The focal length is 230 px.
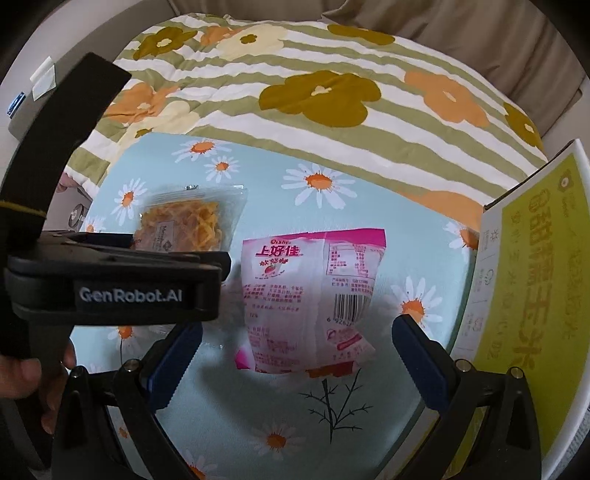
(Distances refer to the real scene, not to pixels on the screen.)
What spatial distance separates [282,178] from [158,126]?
1.597ft

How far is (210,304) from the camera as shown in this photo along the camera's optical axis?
0.264ft

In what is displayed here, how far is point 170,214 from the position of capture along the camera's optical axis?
0.498 feet

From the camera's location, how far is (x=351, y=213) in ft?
0.56

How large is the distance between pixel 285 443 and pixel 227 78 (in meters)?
0.78

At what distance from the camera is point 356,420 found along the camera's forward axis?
126 mm

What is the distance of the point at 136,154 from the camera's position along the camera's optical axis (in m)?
0.21

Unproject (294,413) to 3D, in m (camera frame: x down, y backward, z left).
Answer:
(0.113, -0.131, 0.001)

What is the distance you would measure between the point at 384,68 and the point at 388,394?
78.1 centimetres

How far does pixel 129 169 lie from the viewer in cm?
20.2

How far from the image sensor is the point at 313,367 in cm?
10.5

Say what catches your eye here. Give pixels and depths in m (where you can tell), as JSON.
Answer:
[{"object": "pink snack packet", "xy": [309, 295], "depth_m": 0.114}, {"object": "yellow-green cardboard box", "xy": [530, 280]}, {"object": "waffle snack", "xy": [192, 225], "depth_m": 0.147}, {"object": "green-striped floral quilt", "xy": [313, 88], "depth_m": 0.453}]

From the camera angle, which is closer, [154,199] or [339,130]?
[154,199]

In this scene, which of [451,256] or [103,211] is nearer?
[451,256]

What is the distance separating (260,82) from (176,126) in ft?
0.81

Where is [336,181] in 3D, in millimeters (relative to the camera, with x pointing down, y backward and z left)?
(-63, -191, -36)

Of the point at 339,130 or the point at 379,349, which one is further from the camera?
the point at 339,130

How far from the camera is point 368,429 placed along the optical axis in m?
0.12
